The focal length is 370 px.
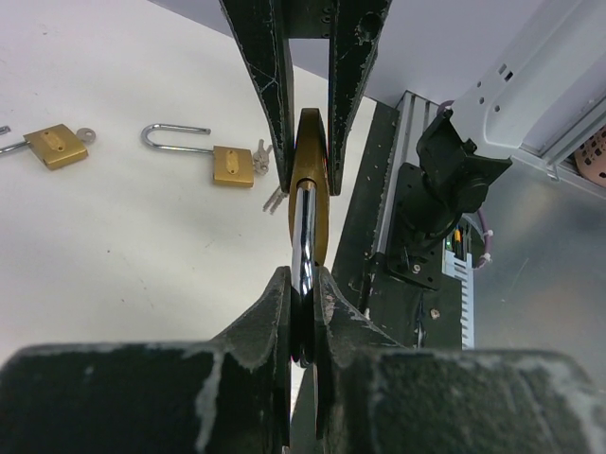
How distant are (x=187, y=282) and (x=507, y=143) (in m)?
0.328

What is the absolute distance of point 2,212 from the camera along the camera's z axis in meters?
0.332

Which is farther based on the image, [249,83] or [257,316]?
[249,83]

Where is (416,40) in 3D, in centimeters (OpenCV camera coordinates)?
(18.0, -31.3, 61.5)

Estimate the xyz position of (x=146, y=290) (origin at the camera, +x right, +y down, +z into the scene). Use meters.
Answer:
(-0.146, 0.058, 0.331)

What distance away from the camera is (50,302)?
301 mm

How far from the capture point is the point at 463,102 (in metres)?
0.356

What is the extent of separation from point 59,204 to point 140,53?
280 millimetres

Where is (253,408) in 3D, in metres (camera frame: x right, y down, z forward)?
(-0.008, 0.026, 0.053)

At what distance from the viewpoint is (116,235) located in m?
0.352

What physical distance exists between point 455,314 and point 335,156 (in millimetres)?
321

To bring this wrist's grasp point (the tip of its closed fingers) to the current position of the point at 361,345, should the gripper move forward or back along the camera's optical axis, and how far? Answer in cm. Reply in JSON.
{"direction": "back", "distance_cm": 7.5}

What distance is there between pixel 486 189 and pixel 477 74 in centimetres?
36.2

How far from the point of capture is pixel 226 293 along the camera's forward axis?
35.3 centimetres

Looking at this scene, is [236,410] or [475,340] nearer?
[236,410]

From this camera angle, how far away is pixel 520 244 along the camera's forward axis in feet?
1.721

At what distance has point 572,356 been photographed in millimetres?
432

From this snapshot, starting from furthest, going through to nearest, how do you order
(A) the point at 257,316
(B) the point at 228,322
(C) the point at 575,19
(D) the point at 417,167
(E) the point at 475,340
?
(D) the point at 417,167 → (E) the point at 475,340 → (B) the point at 228,322 → (C) the point at 575,19 → (A) the point at 257,316

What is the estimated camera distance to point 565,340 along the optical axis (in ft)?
1.451

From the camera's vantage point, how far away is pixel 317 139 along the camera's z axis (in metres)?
0.159

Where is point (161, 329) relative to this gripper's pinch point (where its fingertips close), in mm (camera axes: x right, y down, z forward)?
(-124, 70, 166)

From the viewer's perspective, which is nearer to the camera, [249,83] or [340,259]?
[340,259]

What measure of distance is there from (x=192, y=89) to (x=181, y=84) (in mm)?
17

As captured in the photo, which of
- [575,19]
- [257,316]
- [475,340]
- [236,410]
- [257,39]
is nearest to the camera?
[236,410]

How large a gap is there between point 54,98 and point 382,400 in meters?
0.520

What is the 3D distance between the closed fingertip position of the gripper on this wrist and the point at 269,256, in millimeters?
245

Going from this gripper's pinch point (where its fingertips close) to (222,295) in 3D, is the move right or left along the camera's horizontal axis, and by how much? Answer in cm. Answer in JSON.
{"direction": "left", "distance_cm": 7.9}
